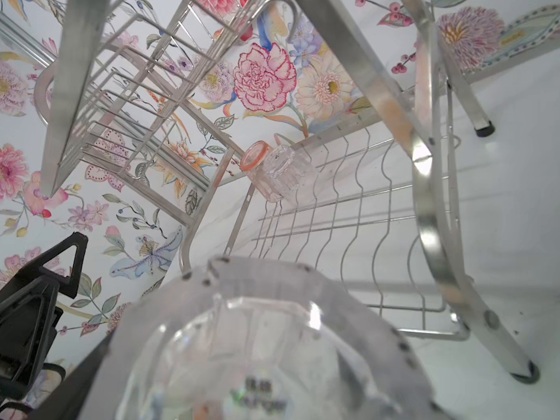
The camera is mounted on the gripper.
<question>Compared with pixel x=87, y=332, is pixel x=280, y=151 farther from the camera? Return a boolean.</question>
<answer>false</answer>
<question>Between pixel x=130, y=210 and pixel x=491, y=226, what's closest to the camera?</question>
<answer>Pixel x=491, y=226, I think.</answer>
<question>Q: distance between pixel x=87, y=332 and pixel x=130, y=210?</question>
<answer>That's roughly 31.6 cm.</answer>
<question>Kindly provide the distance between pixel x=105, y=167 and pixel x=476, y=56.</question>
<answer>~52.9 cm</answer>
